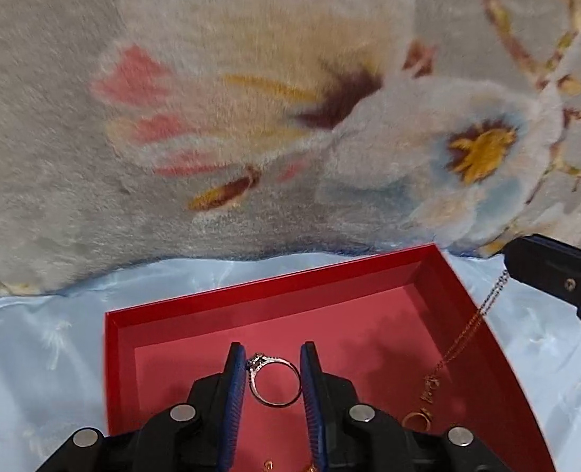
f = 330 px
Say the depth of the spot at <134, 404>. Report lengths in centimeters. Round it. Don't use digits.
Answer:
seventeen centimetres
Tell me the distance from the viewpoint to the spot at <65, 21>. Report lengths in centimeters. Round it. Don't use digits.
Answer:
eleven centimetres
Need depth of the spot at <245, 178> from the camera. Report lengths in centimeters. Round it. Don't use digits.
Answer:
twenty-two centimetres
How far is the spot at <337, 161> from me, looking through this camera, in centimeters? Round it. Don't use digits.
Answer:
twenty-two centimetres
Please report the distance between the lens and the spot at <357, 25>. Report lengths in centimeters. Round it. Don't use digits.
Answer:
fourteen centimetres
How far away from the viewer does the spot at <264, 145> sit, in centimeters? Round it. Don't use digits.
Answer:
twenty centimetres
What's the distance between the spot at <337, 161> and the spot at <134, 404>, in centimeters? Round it. Don't use digits.
Answer:
twenty-one centimetres
